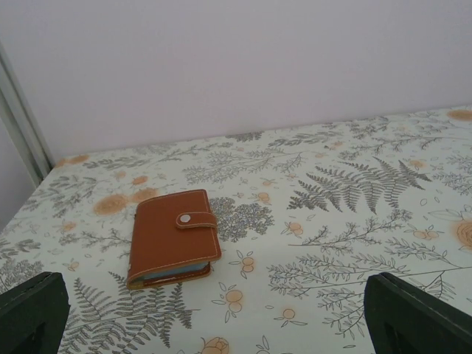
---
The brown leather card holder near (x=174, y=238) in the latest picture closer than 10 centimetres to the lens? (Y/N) N
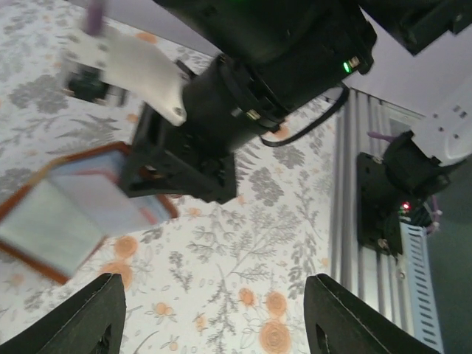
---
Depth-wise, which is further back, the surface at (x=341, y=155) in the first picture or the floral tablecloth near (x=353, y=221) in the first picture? the surface at (x=341, y=155) in the first picture
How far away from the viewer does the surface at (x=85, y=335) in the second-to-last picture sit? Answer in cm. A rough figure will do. ~23 centimetres
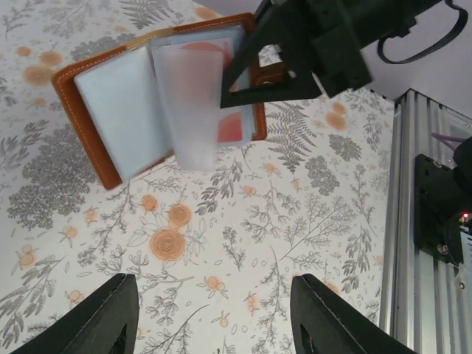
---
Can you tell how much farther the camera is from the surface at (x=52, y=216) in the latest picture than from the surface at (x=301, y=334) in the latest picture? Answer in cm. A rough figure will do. ~24 centimetres
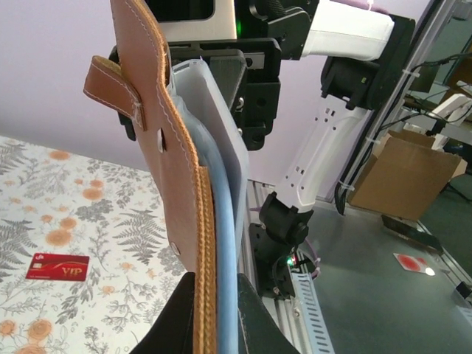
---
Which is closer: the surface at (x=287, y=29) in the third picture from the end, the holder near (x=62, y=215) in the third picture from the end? the surface at (x=287, y=29) in the third picture from the end
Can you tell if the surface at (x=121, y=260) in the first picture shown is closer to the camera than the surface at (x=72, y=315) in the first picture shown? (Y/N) N
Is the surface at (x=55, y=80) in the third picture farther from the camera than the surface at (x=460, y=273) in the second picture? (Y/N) N
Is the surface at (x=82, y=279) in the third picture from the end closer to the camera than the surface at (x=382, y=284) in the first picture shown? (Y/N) N
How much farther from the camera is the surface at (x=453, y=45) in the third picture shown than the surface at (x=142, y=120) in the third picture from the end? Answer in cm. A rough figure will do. 42 centimetres
